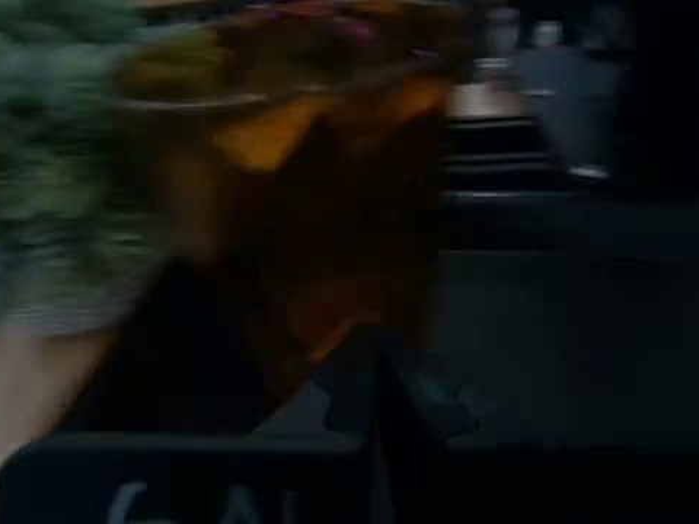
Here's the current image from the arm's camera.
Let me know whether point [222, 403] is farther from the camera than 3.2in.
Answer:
Yes
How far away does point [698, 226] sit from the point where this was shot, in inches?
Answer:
Roughly 7.9in from the viewpoint.
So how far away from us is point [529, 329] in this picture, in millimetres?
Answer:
Close to 176mm.
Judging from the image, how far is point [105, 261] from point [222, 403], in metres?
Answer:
Roughly 0.063m.
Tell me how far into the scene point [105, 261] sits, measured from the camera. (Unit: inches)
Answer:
Point [105, 261] sits about 6.1in away.
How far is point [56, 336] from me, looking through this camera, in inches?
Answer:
Roughly 8.0in.
